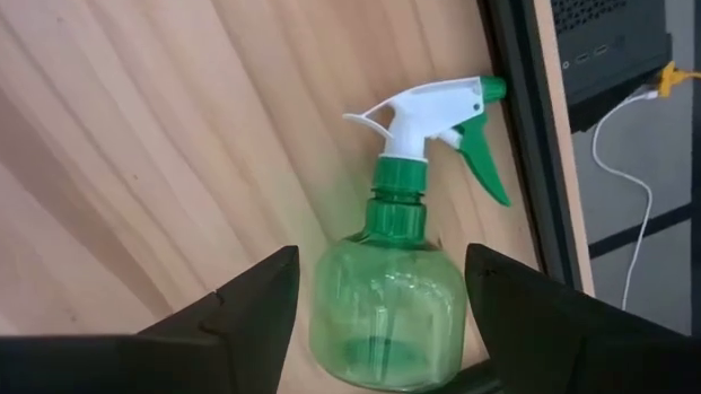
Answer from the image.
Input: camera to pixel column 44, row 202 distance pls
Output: 20.7 cm
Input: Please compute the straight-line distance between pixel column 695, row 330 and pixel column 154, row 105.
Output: 227.5 cm
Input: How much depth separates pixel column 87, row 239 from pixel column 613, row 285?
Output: 123.3 cm
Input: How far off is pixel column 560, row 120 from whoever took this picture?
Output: 21.8 cm
